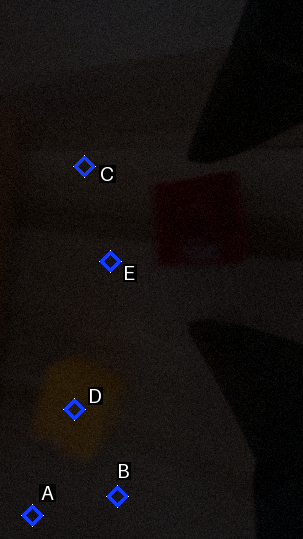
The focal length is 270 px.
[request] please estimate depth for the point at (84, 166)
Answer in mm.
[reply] Maybe 143 mm.
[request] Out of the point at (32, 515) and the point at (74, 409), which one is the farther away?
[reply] That's the point at (32, 515).
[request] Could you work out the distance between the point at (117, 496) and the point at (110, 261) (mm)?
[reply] I'd say 117 mm.
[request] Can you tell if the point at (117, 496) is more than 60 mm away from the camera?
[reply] Yes.
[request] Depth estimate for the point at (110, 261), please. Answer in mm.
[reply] It's about 137 mm away.
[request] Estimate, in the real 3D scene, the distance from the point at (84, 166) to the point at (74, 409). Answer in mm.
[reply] My estimate is 118 mm.
